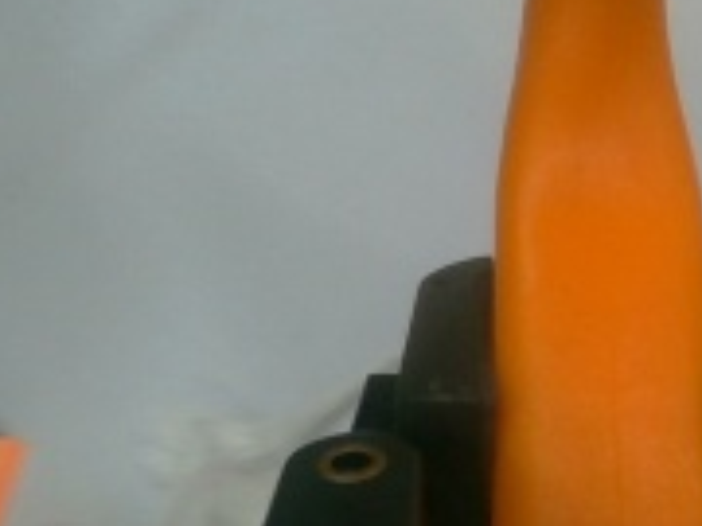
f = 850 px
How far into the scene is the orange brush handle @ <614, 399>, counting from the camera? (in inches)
3.1 inches
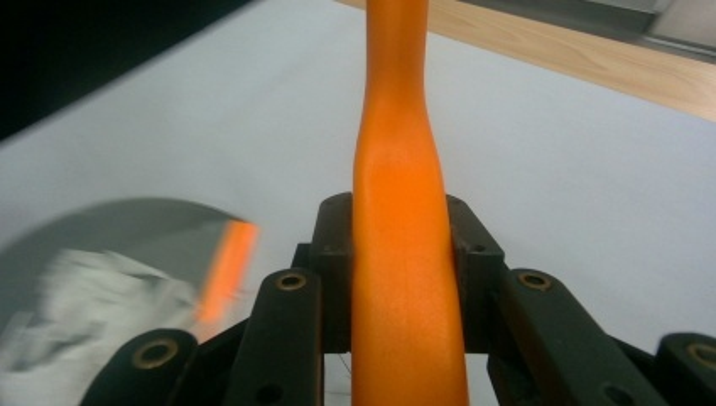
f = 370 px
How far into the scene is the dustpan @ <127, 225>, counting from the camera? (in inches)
10.0 inches
